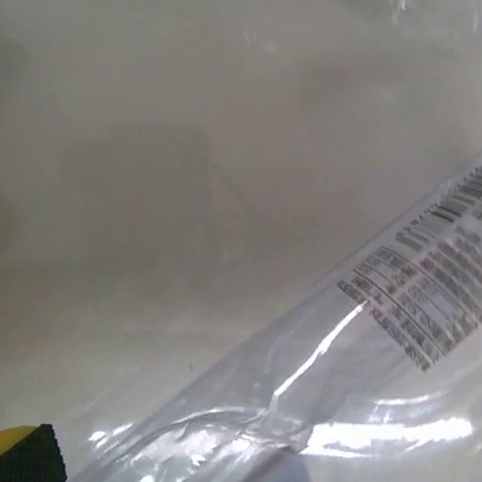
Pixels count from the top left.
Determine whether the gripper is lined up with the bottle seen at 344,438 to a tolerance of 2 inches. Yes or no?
Yes.
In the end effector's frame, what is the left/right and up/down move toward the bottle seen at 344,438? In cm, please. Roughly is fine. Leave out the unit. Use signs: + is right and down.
(1, 3)
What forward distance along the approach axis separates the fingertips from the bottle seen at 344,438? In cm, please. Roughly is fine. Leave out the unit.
3
